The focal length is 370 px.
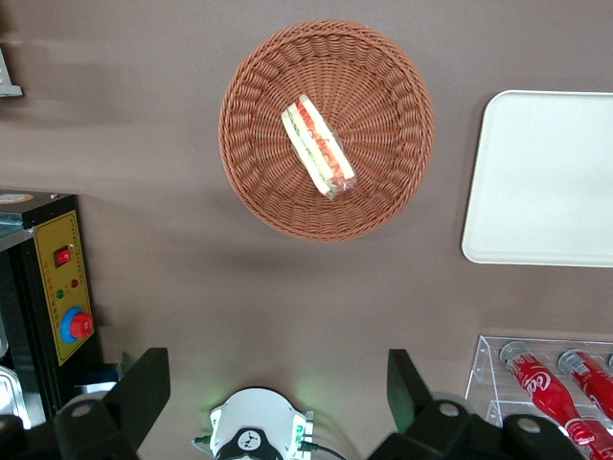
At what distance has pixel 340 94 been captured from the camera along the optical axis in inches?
20.62

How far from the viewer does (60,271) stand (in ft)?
1.832

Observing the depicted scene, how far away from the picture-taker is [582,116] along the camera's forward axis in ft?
1.753

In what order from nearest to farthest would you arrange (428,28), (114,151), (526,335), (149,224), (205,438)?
(428,28) → (114,151) → (149,224) → (526,335) → (205,438)

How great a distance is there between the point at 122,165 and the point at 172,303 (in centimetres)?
24.9

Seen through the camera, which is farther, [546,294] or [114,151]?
[546,294]

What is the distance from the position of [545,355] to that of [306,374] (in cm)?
43.7

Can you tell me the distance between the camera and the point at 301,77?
1.697 feet

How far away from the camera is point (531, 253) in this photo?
1.990 feet

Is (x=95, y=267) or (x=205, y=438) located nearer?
(x=95, y=267)

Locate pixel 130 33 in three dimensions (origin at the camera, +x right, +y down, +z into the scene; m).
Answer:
(-0.250, -0.283, 0.517)

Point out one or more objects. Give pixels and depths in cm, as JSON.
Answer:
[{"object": "reddish-brown wicker basket", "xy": [259, 182], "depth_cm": 55.8}, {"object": "cream tray", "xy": [547, 182], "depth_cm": 56.8}, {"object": "control box", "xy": [61, 287], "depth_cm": 56.3}, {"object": "sandwich", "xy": [318, 147], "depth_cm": 46.8}]

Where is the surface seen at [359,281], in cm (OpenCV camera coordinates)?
(8.6, 7.9, 63.4)

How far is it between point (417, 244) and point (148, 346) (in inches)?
20.45

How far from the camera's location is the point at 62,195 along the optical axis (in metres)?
0.580

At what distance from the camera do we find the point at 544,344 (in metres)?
0.662

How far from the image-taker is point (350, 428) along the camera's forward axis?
2.436ft

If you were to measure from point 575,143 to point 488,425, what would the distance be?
0.591 metres
